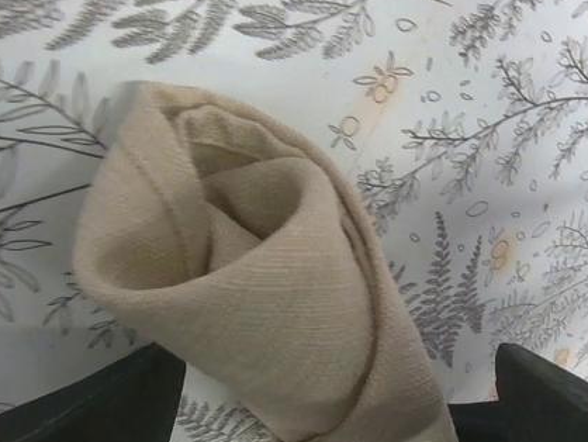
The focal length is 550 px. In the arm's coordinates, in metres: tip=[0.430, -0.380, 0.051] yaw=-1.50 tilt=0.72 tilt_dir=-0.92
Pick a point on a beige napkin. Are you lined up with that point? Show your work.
Beige napkin: at (229, 244)
Spot straight below the gripper: (284, 311)
Gap right in the picture ~ -0.025 m
Gap up in the picture ~ 0.038 m
Picture right, in the arm's axes = (cos(yaw), sin(yaw)) = (cos(-1.50), sin(-1.50)) = (0.071, -0.997)
Picture up, in the arm's axes = (-sin(yaw), cos(yaw)) = (0.997, 0.071)
Move = gap right * picture right + gap up * picture up = -0.025 * (0.071, -0.997) + 0.038 * (0.997, 0.071) = (0.036, 0.028) m
Goal = tip + move = (0.430, -0.380) + (0.036, 0.028) = (0.466, -0.352) m
Distance to move = sqrt(0.036**2 + 0.028**2) = 0.046 m
Lined up (within 0.02 m)? 0.046 >= 0.02, so no
